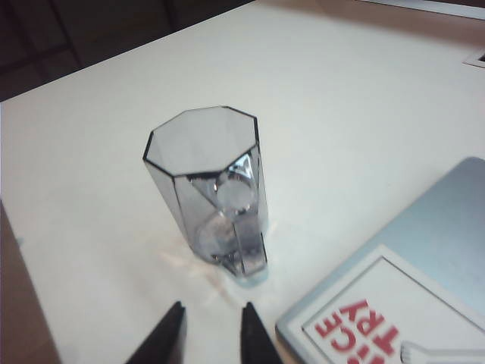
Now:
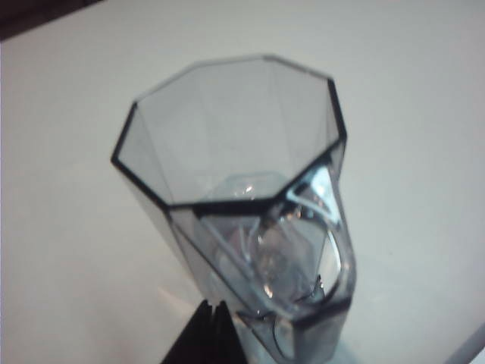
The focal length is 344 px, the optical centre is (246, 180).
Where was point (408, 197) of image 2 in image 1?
[323, 190]
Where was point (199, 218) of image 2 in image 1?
[189, 181]
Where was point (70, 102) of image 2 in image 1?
[87, 137]
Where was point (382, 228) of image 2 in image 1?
[305, 209]
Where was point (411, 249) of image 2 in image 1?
[321, 220]
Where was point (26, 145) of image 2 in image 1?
[56, 168]
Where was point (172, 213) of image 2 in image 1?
[175, 179]
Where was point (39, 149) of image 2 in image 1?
[66, 171]
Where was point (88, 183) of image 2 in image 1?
[107, 192]
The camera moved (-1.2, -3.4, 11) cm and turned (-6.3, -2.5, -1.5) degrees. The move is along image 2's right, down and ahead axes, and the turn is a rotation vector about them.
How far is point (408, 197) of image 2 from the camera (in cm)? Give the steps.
Match in image 1: (323, 190)
Lens distortion: small
Without the rotation = (323, 190) rotated by (6.3, 2.5, 1.5) degrees = (339, 154)
Shift in x = 339 − 408 = -69 px
Pixels from centre = 339 − 246 = 93 px
Depth = (focal length × move right − pixels from centre × move ahead) / shift = (344 × (-1.2) − 93 × 11) / (-69) = (-412.8 − 1023) / (-69) = -1435.8 / (-69) = 20.8 cm
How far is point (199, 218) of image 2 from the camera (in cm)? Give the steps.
Match in image 1: (189, 181)
Lens distortion: small
Without the rotation = (189, 181) rotated by (6.3, 2.5, 1.5) degrees = (205, 142)
Shift in y = 142 − 218 = -76 px
Pixels from centre = 142 − 180 = -38 px
Depth = (focal length × move down − pixels from centre × move ahead) / shift = (344 × (-3.4) − (-38) × 11) / (-76) = (-1169.6 − (-418)) / (-76) = -751.6 / (-76) = 9.9 cm
